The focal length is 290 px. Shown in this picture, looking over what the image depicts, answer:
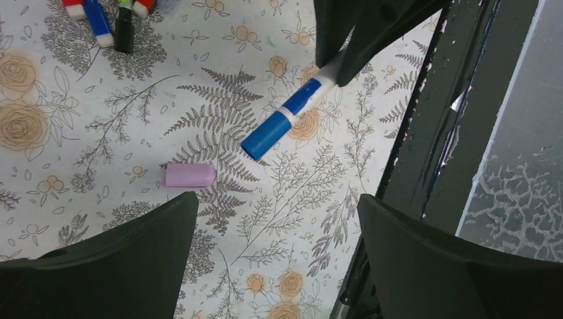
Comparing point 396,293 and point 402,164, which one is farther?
point 402,164

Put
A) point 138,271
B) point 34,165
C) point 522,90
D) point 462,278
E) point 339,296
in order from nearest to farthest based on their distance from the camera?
point 462,278
point 138,271
point 34,165
point 339,296
point 522,90

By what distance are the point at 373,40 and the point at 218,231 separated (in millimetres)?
218

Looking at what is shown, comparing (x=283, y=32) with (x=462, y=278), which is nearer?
(x=462, y=278)

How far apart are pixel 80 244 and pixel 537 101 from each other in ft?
1.638

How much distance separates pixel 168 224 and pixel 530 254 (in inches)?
19.91

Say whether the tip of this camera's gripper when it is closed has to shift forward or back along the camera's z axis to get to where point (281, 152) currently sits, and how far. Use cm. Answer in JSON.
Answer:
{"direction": "forward", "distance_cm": 13.8}

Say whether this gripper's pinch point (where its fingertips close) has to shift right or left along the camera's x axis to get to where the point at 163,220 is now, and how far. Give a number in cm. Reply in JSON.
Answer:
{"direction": "left", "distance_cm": 4.2}

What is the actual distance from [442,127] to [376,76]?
0.107 metres

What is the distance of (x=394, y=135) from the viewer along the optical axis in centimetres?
32.0

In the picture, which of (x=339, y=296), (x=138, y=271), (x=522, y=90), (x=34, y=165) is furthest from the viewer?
(x=522, y=90)

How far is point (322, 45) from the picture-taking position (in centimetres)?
16.5

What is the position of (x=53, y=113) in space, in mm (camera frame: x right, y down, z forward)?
(-187, -40, 230)

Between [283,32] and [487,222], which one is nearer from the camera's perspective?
[283,32]

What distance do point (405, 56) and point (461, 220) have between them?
21.7 cm

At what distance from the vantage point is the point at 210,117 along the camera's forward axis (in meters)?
0.264

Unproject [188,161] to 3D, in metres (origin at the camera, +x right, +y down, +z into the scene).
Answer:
(-0.087, -0.001, 0.264)

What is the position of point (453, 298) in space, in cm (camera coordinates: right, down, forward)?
(4.1, 3.3, 6.8)

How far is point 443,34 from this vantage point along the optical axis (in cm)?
32.2

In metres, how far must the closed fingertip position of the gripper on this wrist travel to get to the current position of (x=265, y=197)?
0.140

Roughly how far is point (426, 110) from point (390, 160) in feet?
0.235

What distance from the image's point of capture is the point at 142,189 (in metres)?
0.255

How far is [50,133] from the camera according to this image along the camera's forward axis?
0.231 meters

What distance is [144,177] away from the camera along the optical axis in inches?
10.02

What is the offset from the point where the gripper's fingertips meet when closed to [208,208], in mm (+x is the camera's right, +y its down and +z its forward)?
(-69, 25, 124)

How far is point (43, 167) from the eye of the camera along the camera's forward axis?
0.232m

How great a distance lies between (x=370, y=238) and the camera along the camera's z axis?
0.431 feet
